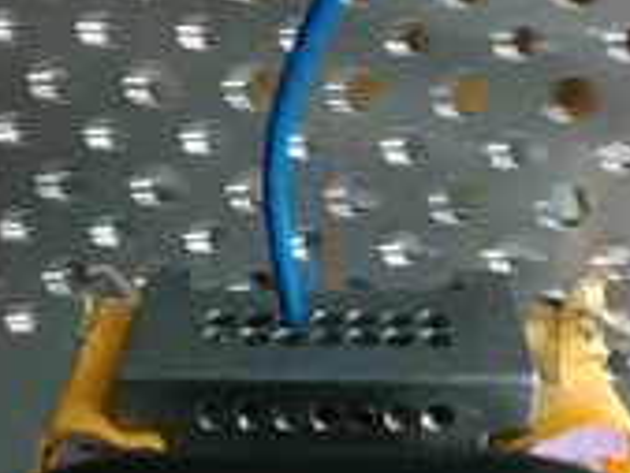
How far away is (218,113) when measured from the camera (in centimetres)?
22.0

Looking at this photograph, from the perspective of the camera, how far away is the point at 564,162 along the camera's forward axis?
0.684 ft

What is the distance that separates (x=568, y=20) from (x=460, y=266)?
0.050m

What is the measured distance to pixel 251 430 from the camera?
0.118 m

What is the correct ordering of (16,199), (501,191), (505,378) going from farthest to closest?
1. (16,199)
2. (501,191)
3. (505,378)

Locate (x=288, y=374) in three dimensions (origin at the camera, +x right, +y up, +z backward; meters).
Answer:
(-0.003, -0.014, -0.116)

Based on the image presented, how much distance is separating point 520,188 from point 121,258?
0.270 ft

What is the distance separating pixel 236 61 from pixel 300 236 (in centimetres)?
3.6

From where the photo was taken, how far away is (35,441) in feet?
0.797

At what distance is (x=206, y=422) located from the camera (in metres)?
0.120

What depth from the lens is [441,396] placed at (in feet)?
0.377

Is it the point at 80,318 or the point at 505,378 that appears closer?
the point at 505,378

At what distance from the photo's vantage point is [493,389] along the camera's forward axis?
0.114m

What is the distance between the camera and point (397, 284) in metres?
0.220

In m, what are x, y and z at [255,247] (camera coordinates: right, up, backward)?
(-0.012, -0.002, -0.224)

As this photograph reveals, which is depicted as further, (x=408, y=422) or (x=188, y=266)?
(x=188, y=266)
